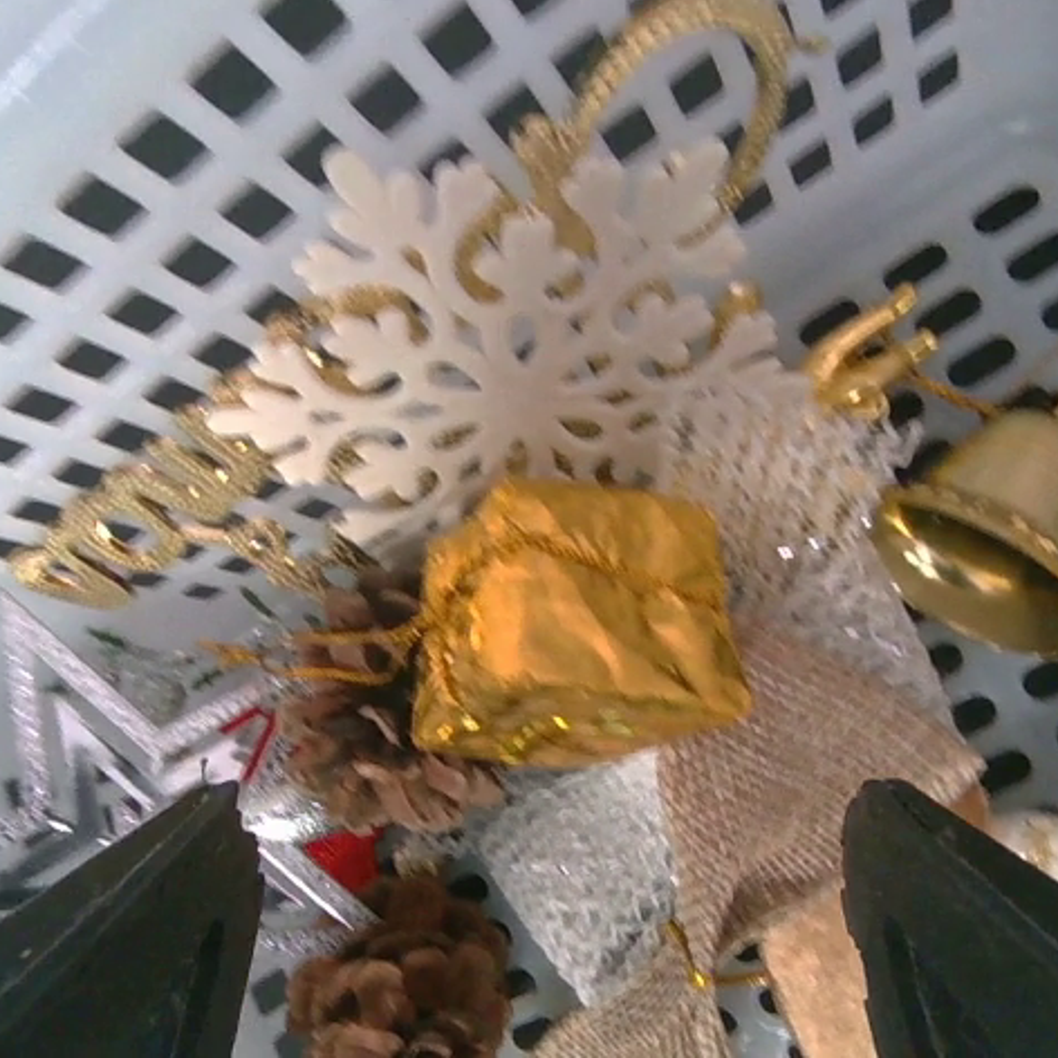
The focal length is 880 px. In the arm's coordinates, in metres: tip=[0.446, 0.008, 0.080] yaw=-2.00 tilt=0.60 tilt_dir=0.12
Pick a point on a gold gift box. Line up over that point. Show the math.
Gold gift box: pixel (581, 622)
Where the gripper would land: (619, 773)
Gap right in the image ≈ 0.000 m
Gap up in the image ≈ 0.022 m
Image right, in the arm's axes = (cos(yaw), sin(yaw)) = (cos(-2.00), sin(-2.00)) = (-0.416, -0.909)
Image up, in the arm's axes = (-sin(yaw), cos(yaw)) = (0.909, -0.416)
Move = gap right × image right + gap up × image up = 0.000 × (-0.416, -0.909) + 0.022 × (0.909, -0.416) = (0.020, -0.009) m
Target = tip + move = (0.446, 0.008) + (0.020, -0.009) = (0.466, -0.001) m
Length of the move = √(0.020² + (-0.009)²) = 0.022 m
Already lined up (within 0.02 m)? 0.022 ≥ 0.02, so no
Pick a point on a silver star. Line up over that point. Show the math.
Silver star: pixel (66, 745)
Where the gripper would land: (619, 773)
Gap right in the image ≈ -0.090 m
Gap up in the image ≈ 0.000 m
Image right, in the arm's axes = (cos(yaw), sin(yaw)) = (cos(-2.00), sin(-2.00)) = (-0.416, -0.909)
Image up, in the arm's axes = (-sin(yaw), cos(yaw)) = (0.909, -0.416)
Move = gap right × image right + gap up × image up = -0.090 × (-0.416, -0.909) + 0.000 × (0.909, -0.416) = (0.037, 0.082) m
Target = tip + move = (0.446, 0.008) + (0.037, 0.082) = (0.483, 0.090) m
Length of the move = √(0.037² + 0.082²) = 0.090 m
Already lined up (within 0.02 m)? 0.090 ≥ 0.02, so no
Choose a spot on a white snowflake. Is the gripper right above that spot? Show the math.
White snowflake: pixel (514, 319)
Where the gripper would land: (619, 773)
Gap right in the image ≈ -0.011 m
Gap up in the image ≈ 0.062 m
Image right, in the arm's axes = (cos(yaw), sin(yaw)) = (cos(-2.00), sin(-2.00)) = (-0.416, -0.909)
Image up, in the arm's axes = (-sin(yaw), cos(yaw)) = (0.909, -0.416)
Move = gap right × image right + gap up × image up = -0.011 × (-0.416, -0.909) + 0.062 × (0.909, -0.416) = (0.061, -0.016) m
Target = tip + move = (0.446, 0.008) + (0.061, -0.016) = (0.507, -0.008) m
Length of the move = √(0.061² + (-0.016)²) = 0.063 m
Lined up (within 0.02 m)? 0.063 ≥ 0.02, so no
